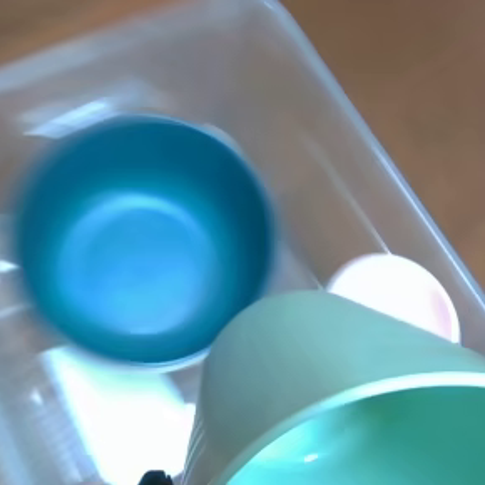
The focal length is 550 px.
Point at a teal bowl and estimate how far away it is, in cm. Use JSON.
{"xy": [144, 219], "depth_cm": 40.4}
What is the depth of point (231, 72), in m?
0.400
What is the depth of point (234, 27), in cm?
36.4
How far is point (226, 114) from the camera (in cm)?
43.8
